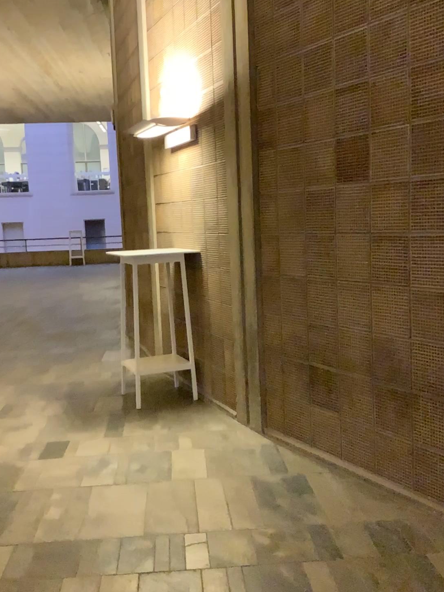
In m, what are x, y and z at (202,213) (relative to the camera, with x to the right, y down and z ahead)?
(-0.14, -0.61, 4.80)

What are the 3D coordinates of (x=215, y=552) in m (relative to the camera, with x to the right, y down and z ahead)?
(-0.03, 1.09, 2.79)

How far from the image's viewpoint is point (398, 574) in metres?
2.60

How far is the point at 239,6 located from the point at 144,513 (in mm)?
3068

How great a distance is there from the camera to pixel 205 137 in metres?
4.67

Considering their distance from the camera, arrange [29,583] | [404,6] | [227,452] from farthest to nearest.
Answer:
[227,452], [404,6], [29,583]

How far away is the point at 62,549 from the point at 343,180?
2.24m

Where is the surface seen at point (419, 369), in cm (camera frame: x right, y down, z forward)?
(93, 35, 309)

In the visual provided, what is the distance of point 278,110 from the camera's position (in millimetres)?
3808

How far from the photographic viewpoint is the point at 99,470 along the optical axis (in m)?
3.70

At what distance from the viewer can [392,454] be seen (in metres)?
3.29

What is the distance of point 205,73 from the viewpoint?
4.60 meters

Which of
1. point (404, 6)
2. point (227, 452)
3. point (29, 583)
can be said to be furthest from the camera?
point (227, 452)

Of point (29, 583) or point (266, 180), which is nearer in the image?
point (29, 583)

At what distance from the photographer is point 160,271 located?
4879 millimetres

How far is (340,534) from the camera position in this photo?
2.93 m

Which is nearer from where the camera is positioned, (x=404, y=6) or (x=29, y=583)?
(x=29, y=583)

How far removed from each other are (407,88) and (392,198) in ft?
1.66

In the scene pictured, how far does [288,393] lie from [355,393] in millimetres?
611

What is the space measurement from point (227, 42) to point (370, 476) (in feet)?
9.17

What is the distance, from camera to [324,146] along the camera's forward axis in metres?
3.50

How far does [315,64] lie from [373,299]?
1307 millimetres
